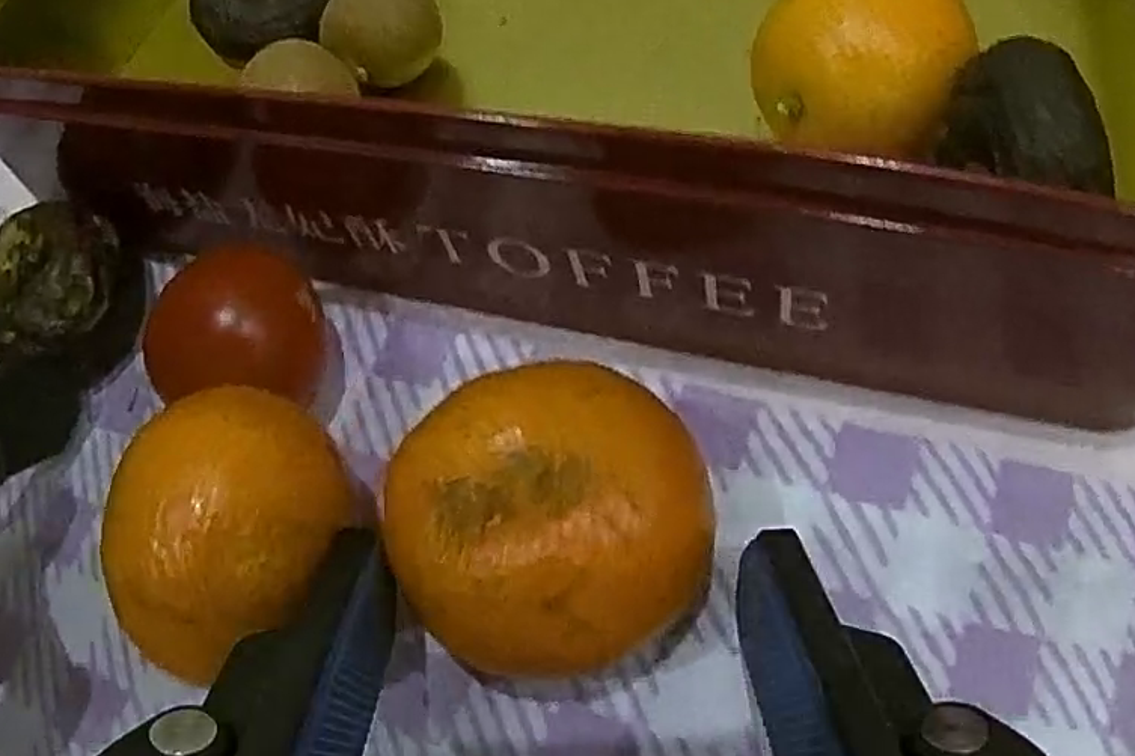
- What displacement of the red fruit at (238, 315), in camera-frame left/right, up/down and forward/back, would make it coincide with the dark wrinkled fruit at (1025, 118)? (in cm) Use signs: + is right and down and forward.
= (+11.3, -2.7, -2.0)
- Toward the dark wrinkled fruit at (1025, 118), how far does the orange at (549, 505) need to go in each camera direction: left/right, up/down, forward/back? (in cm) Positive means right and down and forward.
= (+6.6, -4.9, +1.1)
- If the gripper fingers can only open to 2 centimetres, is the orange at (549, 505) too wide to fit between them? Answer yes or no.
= yes
